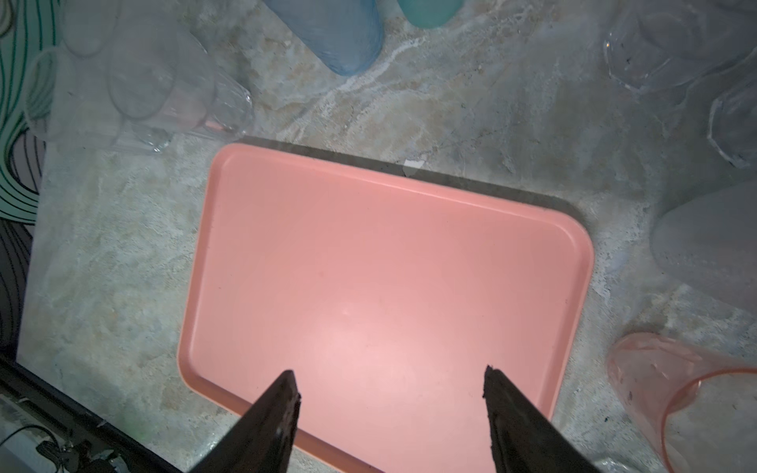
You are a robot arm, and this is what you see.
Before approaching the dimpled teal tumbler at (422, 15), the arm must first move 0.032 m right and 0.145 m up.
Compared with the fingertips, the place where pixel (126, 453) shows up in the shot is lower.
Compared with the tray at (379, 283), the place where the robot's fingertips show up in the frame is lower.
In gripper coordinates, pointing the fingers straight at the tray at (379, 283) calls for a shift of 0.005 m left and 0.067 m down.
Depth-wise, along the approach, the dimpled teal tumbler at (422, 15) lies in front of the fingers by 0.230 m.
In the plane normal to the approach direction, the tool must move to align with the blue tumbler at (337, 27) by 0.038 m left and 0.131 m up.
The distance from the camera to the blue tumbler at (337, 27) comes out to 0.209 m.
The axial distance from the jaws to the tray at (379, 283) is 0.149 m.
